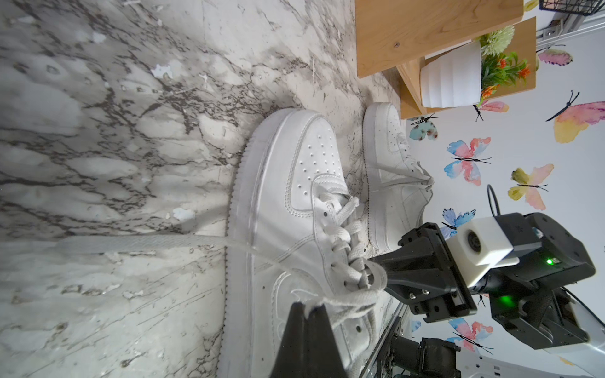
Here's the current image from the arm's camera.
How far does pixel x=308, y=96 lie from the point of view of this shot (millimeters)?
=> Maybe 268 mm.
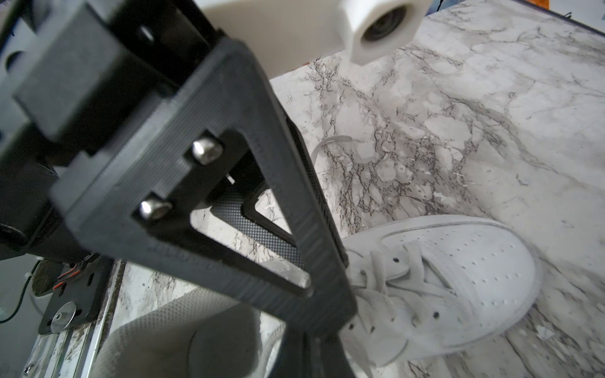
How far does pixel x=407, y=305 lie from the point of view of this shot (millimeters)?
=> Maybe 120 mm.
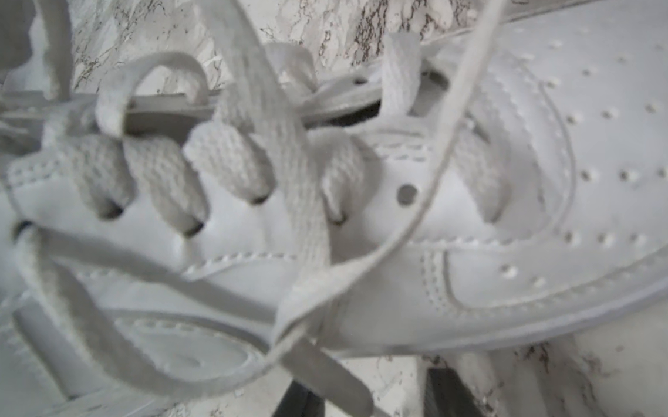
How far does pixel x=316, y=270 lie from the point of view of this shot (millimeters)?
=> Maybe 69 mm.
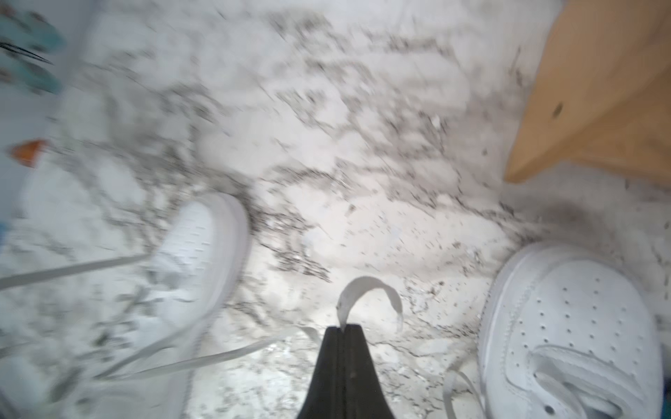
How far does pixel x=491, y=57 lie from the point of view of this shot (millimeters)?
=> Maybe 228 mm.
